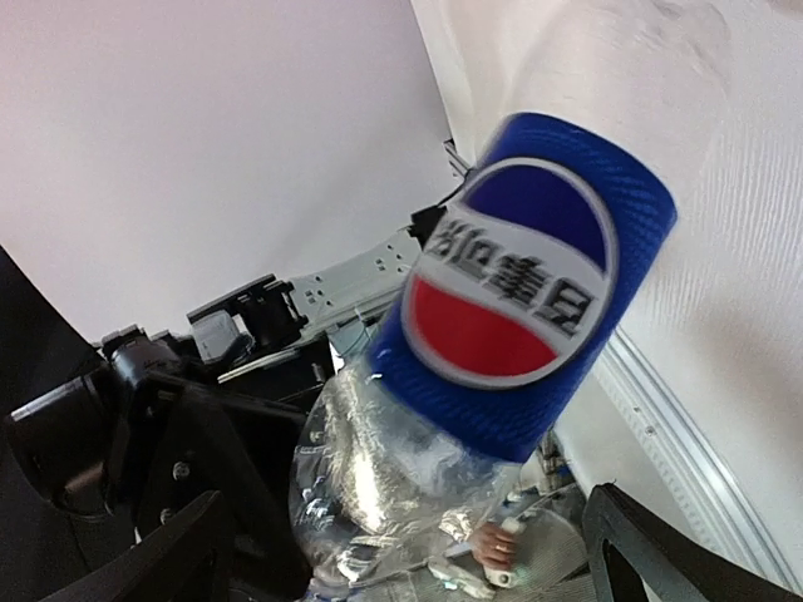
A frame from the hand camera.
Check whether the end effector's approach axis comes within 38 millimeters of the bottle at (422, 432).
Yes.
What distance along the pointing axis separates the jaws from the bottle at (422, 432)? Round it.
About 1 centimeter.
